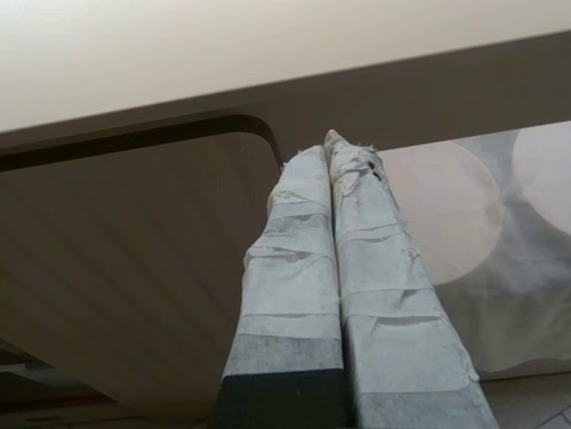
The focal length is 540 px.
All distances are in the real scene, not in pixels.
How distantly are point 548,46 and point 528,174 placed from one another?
0.456 metres

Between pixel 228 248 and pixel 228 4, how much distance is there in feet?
0.702

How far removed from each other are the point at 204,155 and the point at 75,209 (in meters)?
0.124

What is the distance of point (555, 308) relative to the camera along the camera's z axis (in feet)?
2.381

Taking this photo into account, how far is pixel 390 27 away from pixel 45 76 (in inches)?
9.41

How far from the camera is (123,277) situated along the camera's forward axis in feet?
1.742

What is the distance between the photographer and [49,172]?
380mm

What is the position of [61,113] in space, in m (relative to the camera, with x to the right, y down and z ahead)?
(-0.147, -0.066, 0.344)

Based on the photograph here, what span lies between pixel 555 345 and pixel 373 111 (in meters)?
0.660

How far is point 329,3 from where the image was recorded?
35.5 cm

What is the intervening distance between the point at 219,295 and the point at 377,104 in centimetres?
30.6

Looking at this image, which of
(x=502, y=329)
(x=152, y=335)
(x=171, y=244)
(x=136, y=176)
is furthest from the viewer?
(x=502, y=329)

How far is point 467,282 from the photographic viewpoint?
688 millimetres

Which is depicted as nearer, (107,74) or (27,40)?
(107,74)

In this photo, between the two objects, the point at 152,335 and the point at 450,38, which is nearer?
the point at 450,38

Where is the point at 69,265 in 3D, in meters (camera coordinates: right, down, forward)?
(-0.204, 0.048, 0.504)

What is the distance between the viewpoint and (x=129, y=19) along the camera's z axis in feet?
1.269

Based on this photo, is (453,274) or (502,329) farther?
(502,329)

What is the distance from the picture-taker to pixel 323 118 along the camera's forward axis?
0.361 m

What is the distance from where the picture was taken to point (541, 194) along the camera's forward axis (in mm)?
716

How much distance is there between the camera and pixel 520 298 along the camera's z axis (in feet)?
2.294

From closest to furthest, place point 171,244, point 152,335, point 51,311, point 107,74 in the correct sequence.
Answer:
point 107,74 → point 171,244 → point 51,311 → point 152,335

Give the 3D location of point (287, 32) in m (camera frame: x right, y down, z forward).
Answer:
(0.000, -0.119, 0.346)
